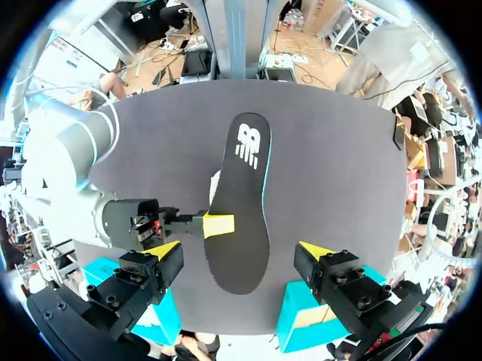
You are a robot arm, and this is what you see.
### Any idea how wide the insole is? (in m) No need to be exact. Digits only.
0.07

